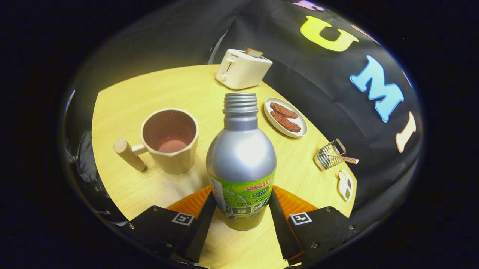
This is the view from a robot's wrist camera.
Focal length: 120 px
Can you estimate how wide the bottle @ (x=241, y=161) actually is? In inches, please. 2.1 inches
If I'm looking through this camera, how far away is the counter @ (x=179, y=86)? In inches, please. 14.2 inches
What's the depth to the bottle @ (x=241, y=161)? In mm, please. 82 millimetres
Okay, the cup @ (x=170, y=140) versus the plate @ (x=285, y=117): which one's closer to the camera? The cup
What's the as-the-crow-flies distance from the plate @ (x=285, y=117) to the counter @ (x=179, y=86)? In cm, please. 40.0 centimetres
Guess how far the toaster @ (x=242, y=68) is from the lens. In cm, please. 33.7 centimetres
